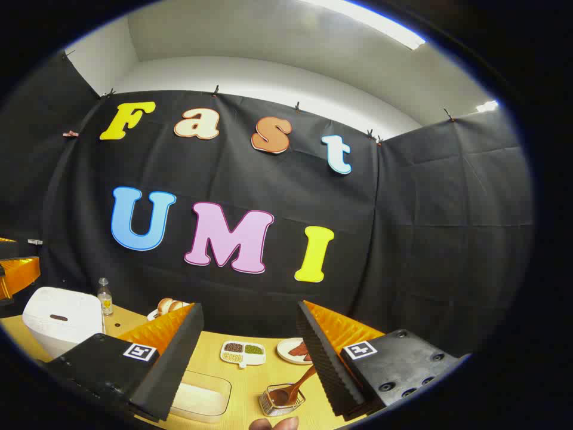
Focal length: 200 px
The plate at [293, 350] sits 54.9 centimetres from the camera.
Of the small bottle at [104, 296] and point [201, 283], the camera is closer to the small bottle at [104, 296].
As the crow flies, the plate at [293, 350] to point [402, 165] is 124.5 centimetres.
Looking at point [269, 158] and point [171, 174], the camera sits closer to point [171, 174].
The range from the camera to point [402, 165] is 101.4 centimetres.
